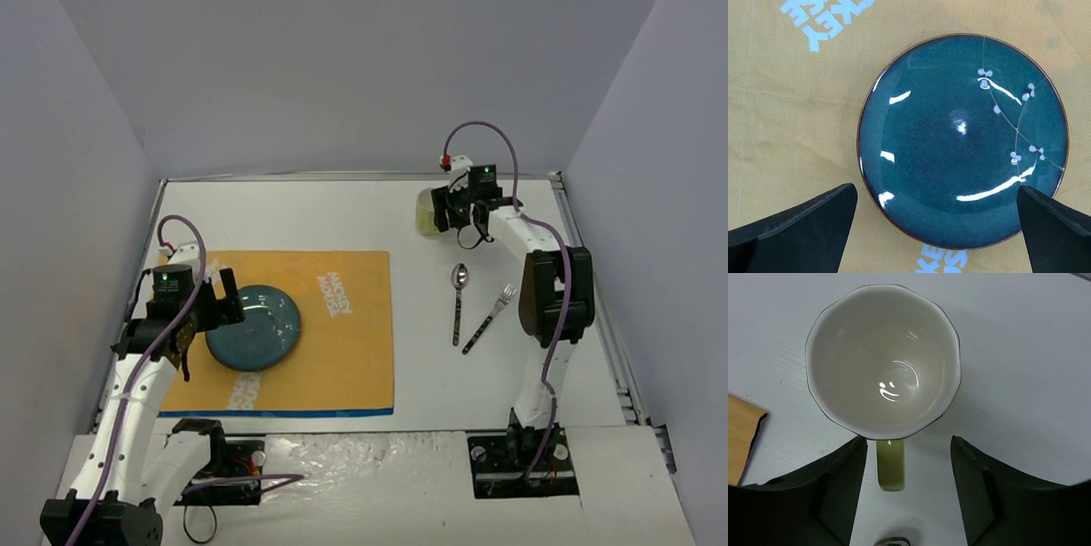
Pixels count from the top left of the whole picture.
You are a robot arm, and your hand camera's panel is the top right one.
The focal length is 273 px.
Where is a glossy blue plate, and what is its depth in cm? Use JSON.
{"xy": [961, 138], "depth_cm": 28.8}
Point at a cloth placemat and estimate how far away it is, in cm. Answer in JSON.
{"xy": [789, 113], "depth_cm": 26.7}
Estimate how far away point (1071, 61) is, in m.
0.30
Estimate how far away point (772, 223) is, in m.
0.09
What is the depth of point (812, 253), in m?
0.10
